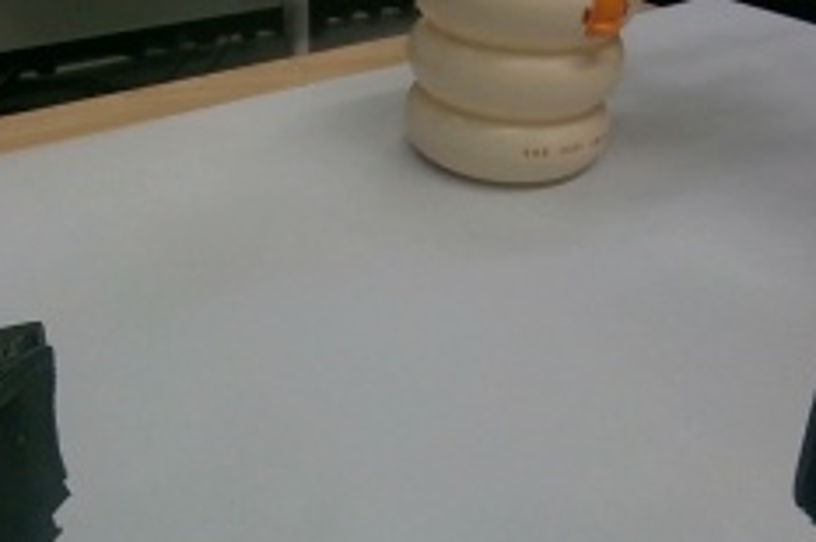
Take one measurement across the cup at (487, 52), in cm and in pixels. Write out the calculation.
Actual size ≈ 9.7 cm
Opposite edges: (407, 45), (620, 64)
Size in pixels = √((620 − 407)² + (64 − 45)²) = 214 px
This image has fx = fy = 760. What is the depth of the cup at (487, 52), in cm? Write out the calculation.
Distance = focal length × actual size ÷ size in pixels = 760 × 9.7 ÷ 214 = 34.4 cm
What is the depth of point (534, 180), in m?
0.36
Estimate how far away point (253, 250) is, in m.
0.32
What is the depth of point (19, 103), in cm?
190.6
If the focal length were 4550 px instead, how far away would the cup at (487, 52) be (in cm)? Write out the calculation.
Distance = focal length × actual size ÷ size in pixels = 4550 × 9.7 ÷ 214 = 206.2 cm
